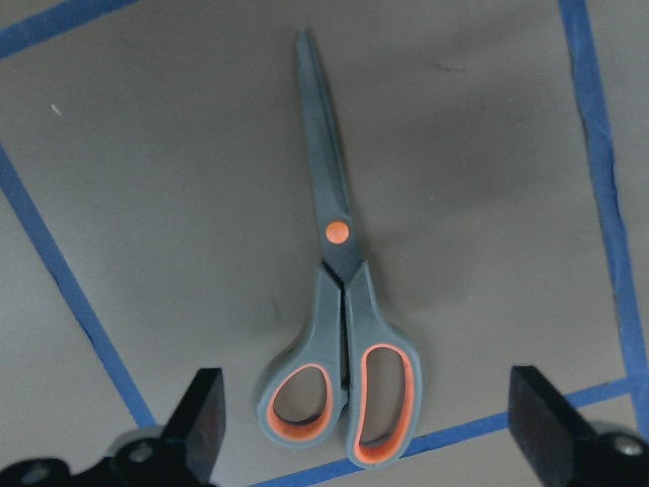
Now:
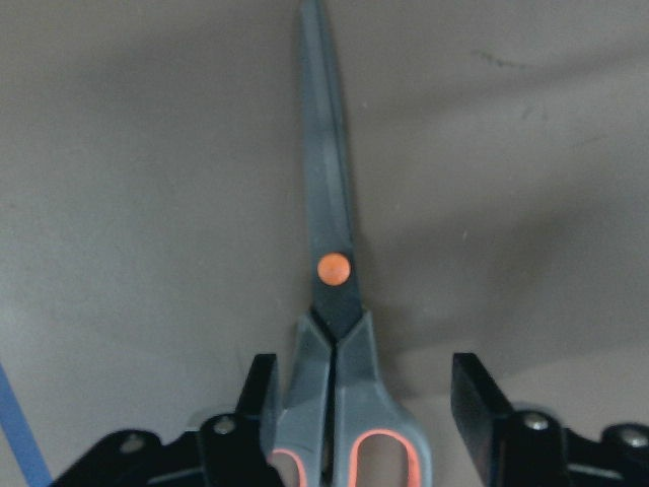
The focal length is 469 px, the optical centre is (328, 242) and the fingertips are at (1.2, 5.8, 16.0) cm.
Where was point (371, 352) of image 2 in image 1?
[369, 290]
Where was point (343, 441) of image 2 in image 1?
[354, 355]
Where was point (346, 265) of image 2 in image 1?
[345, 228]
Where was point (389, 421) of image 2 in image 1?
[387, 338]
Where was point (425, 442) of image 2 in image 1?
[414, 351]
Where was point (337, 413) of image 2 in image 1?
[348, 335]
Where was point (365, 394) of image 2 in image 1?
[367, 320]
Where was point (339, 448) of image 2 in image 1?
[352, 360]
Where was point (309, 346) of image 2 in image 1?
[324, 289]
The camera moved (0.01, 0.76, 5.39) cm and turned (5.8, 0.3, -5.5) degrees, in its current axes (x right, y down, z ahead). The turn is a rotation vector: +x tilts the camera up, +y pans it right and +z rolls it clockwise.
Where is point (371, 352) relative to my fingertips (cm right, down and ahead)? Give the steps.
In image 1: (369, 290)
Lens distortion: small
Corrected for the turn = (369, 290) rotated by (-5.8, -0.3, 5.5) degrees = (360, 342)
Parallax in x = 360 − 371 = -11 px
Pixels from centre = 360 − 328 = 32 px
Depth = (focal length × move right − pixels from centre × move ahead) / parallax = (469 × 0.01 − 32 × 5.39) / (-11) = (4.69 − 172.48) / (-11) = -167.79 / (-11) = 15.3 cm
Right of the camera = (x − centre x) × depth / focal length = (371 − 328) × 15.3 / 469 = 1.4 cm
Down from the camera = (y − centre y) × depth / focal length = (352 − 242) × 15.3 / 469 = 3.6 cm
Offset = (right, down, depth) − fingertips = (1.4, 3.6, 15.3) − (1.2, 5.8, 16.0) = (0.2, -2.2, -0.7) cm
Between the fingers? no
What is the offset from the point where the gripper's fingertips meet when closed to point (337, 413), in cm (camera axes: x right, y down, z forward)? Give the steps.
In image 1: (348, 335)
Lens distortion: small
Corrected for the turn = (348, 335) rotated by (-5.8, -0.3, 5.5) degrees = (334, 387)
Parallax in y = 387 − 413 = -26 px
Pixels from centre = 387 − 242 = 145 px
Depth = (focal length × move down − pixels from centre × move ahead) / parallax = (469 × 0.76 − 145 × 5.39) / (-26) = (356.44 − 781.55) / (-26) = -425.11 / (-26) = 16.4 cm
Right of the camera = (x − centre x) × depth / focal length = (337 − 328) × 16.4 / 469 = 0.3 cm
Down from the camera = (y − centre y) × depth / focal length = (413 − 242) × 16.4 / 469 = 6.0 cm
Offset = (right, down, depth) − fingertips = (0.3, 6.0, 16.4) − (1.2, 5.8, 16.0) = (-0.9, 0.2, 0.4) cm
Between the fingers? yes
